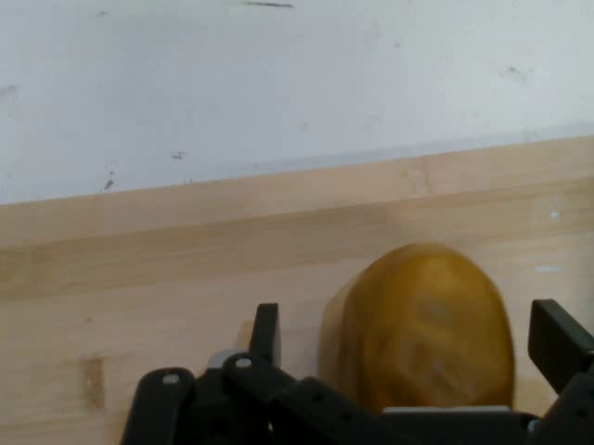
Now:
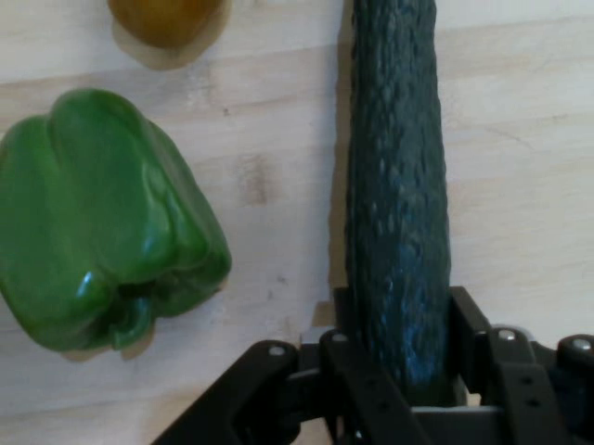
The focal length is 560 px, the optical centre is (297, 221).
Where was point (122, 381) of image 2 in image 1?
out of view
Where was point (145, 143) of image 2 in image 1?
out of view
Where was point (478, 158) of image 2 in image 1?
out of view
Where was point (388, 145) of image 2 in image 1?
out of view
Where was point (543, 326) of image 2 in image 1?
out of view
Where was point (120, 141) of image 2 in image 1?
out of view
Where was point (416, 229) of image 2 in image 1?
out of view
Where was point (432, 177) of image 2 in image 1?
out of view
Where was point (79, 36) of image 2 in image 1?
out of view
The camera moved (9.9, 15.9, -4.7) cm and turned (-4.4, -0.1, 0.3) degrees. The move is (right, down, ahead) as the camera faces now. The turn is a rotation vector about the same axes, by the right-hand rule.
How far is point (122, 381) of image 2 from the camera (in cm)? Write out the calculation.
Match in image 1: out of view, so can't triangulate
Estimated depth ≈ 21.8 cm
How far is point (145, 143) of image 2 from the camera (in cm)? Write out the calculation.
Match in image 1: out of view, so can't triangulate
Estimated depth ≈ 18.2 cm
